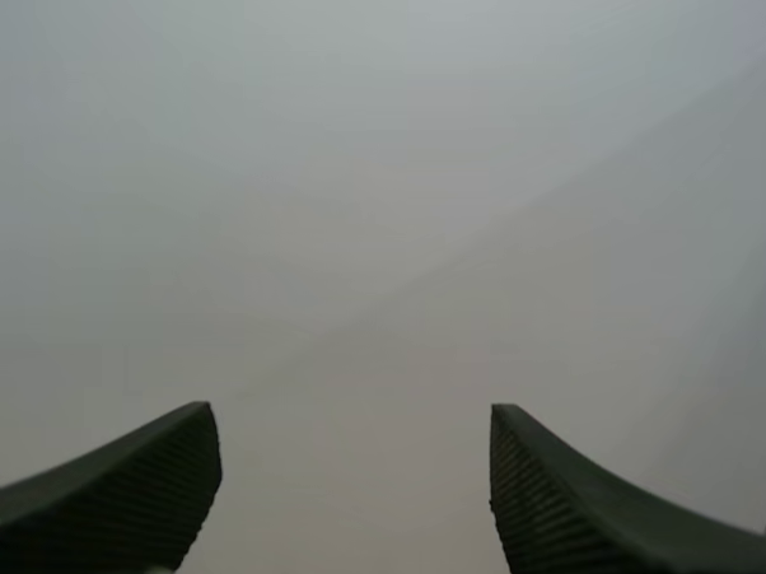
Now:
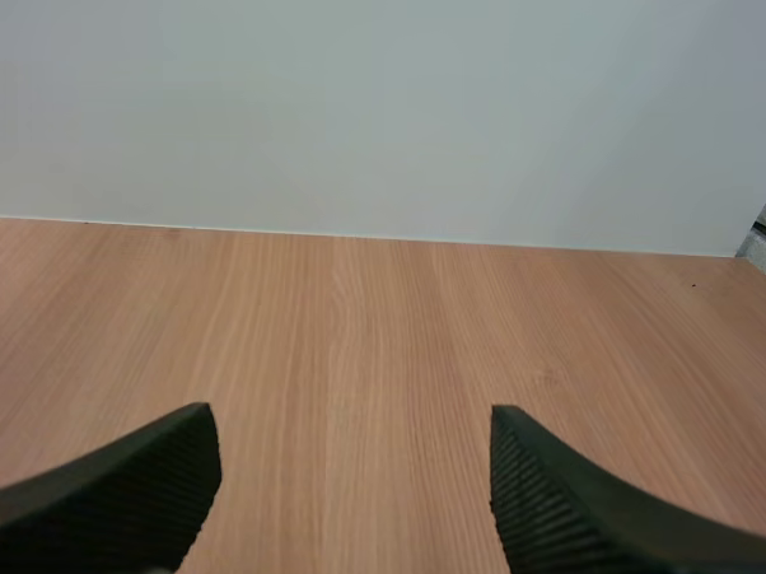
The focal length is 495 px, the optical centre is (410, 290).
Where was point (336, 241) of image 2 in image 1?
out of view
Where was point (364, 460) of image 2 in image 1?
out of view
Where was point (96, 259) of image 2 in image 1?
out of view
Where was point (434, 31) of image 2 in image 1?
[423, 510]
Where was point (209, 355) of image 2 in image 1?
out of view
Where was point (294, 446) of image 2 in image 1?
out of view
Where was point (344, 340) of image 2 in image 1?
out of view
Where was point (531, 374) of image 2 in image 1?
out of view
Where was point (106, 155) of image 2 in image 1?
out of view
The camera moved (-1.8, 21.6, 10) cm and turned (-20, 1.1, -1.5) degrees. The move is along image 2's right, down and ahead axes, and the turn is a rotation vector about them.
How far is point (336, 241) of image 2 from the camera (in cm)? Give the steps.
Match in image 1: out of view, so can't triangulate
Depth by eye ≈ 42.9 cm
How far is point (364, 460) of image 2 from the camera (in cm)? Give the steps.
Match in image 1: out of view, so can't triangulate
Depth by eye ≈ 25.6 cm
